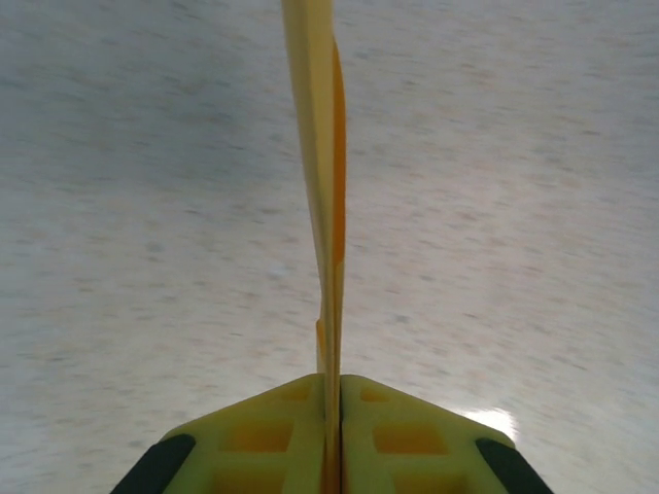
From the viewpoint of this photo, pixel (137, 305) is 20.8cm away.
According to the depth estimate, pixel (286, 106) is 21.1cm from the camera.
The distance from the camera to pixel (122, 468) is 21.0cm.
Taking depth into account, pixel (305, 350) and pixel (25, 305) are 14.6cm apart.
